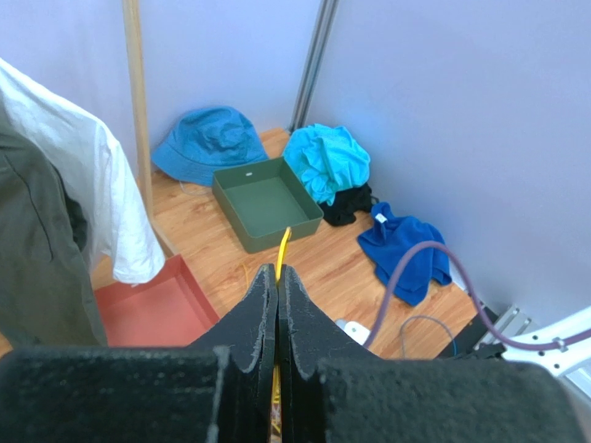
Where along the depth axis is pixel column 403, row 276, counting from the camera? Answer in mm. 866 millimeters
Can you tell how far pixel column 515, row 58 is from the camera? Answer in mm. 691 millimeters
Give me the depth of pixel column 487, row 311. Answer in mm. 904 millimeters
Estimate how far from the lens pixel column 116, row 59 is. Answer in mm. 685 millimeters
Give the depth of pixel column 135, row 83 relative to the camera. Answer in mm. 583 millimeters
